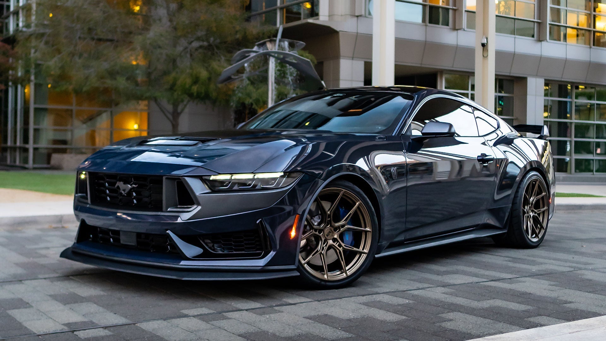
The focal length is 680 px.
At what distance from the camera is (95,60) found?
19.7 meters

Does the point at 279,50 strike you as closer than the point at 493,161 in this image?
No

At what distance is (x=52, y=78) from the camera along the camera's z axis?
67.1 feet

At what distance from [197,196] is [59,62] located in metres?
17.0

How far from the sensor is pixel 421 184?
16.9ft

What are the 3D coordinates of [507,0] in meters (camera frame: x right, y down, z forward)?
(7.99, -6.65, 26.41)

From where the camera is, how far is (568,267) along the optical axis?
5.73 metres

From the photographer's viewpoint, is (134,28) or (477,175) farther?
(134,28)

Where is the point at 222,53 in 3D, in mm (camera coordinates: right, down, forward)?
(-2420, -3487, 20219)

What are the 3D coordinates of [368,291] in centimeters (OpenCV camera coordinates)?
(45, 82, 457)

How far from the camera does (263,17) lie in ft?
80.8

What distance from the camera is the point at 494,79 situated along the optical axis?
68.4ft

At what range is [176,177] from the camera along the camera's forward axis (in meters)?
4.11

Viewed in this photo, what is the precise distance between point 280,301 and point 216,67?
15657mm

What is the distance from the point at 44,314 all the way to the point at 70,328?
1.31ft

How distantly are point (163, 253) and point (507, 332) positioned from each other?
2075 mm

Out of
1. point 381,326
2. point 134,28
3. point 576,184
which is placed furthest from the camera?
point 576,184

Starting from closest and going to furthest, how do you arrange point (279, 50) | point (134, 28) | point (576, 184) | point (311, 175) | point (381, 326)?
1. point (381, 326)
2. point (311, 175)
3. point (279, 50)
4. point (134, 28)
5. point (576, 184)

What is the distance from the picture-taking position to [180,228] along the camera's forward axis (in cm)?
406

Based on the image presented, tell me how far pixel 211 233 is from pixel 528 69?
2522 centimetres

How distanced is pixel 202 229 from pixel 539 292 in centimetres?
234

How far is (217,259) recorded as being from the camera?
412 centimetres

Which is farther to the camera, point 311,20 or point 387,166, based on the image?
point 311,20
